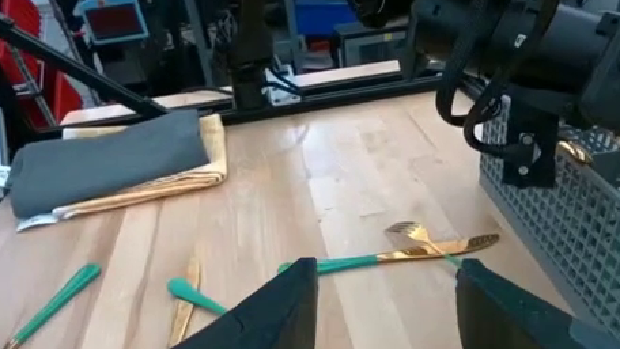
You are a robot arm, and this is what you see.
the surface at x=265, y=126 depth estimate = 73.5 cm
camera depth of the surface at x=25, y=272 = 49.3 cm
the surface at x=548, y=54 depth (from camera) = 24.5 cm
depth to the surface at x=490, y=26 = 25.5 cm
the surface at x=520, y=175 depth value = 27.3 cm
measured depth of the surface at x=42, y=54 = 65.3 cm
